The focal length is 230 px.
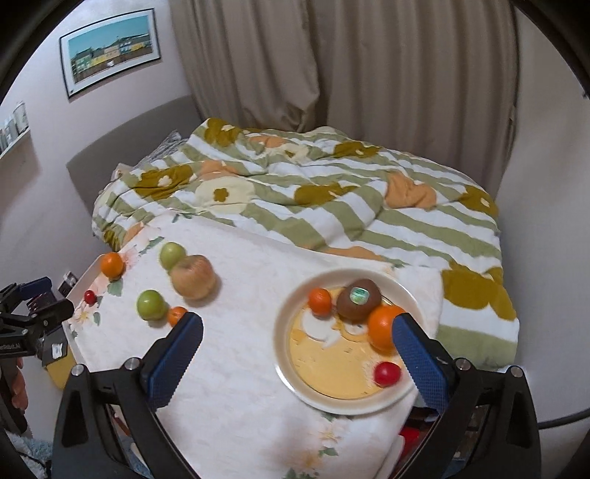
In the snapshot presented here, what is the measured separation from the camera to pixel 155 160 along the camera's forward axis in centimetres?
114.0

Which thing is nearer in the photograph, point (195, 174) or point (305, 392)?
point (305, 392)

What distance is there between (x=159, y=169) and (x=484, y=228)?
1.514 metres

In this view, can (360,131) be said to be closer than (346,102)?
No

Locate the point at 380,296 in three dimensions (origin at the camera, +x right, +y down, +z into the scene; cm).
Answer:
(10.9, 5.7, 27.2)

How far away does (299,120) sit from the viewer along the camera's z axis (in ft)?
4.109

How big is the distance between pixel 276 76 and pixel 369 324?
1374 millimetres

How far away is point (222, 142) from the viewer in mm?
1054

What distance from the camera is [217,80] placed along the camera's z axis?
3.960ft

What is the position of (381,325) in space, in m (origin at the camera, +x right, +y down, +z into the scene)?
(0.100, 0.086, 0.240)

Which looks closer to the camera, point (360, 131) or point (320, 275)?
point (320, 275)

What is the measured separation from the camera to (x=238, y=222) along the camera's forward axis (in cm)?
74.4

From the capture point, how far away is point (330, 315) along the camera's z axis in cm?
29.9

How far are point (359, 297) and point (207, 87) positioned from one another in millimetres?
1788

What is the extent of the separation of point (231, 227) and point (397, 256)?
0.417 m

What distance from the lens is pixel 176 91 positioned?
1.232 metres

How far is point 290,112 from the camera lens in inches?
48.82
